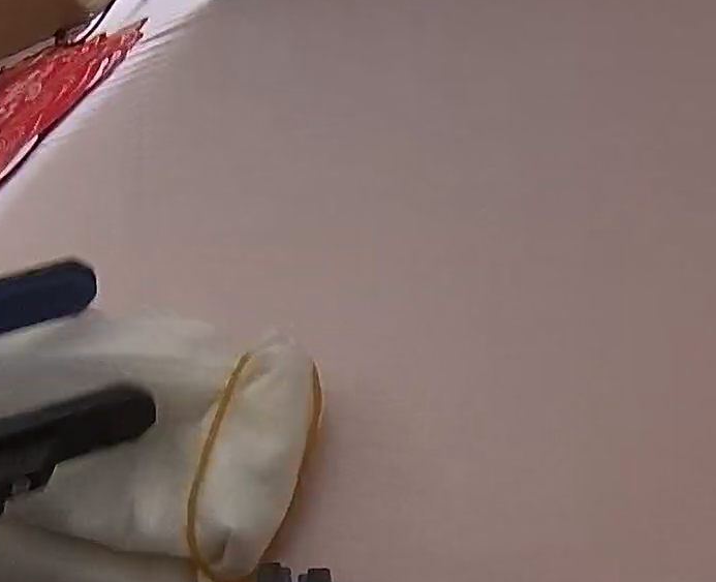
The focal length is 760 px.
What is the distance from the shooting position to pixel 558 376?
0.183 m

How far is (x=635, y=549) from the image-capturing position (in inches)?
5.66

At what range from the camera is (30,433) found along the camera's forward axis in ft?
0.540

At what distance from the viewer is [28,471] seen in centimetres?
16.1

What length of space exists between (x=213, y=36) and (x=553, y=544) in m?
0.411

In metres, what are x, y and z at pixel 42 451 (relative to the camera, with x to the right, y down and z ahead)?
(-0.073, 0.036, 0.165)

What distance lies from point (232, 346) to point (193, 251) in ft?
0.355

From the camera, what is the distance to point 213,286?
27.3cm

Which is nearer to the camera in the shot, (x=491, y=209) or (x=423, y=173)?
(x=491, y=209)

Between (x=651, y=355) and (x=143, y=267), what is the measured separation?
0.205m

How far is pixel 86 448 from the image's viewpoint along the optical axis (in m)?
0.174

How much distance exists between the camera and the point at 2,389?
17.9 centimetres

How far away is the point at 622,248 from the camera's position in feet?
0.666

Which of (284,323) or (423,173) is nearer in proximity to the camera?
(284,323)

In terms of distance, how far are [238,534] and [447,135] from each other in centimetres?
16.7

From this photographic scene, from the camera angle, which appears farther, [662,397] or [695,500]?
[662,397]

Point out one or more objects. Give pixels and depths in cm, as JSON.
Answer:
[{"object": "pink worktop", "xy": [650, 307], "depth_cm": 18.5}, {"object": "folded white shopping bag", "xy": [177, 450], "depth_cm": 17.8}]

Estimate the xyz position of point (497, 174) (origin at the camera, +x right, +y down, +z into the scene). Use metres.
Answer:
(0.046, -0.039, 0.249)
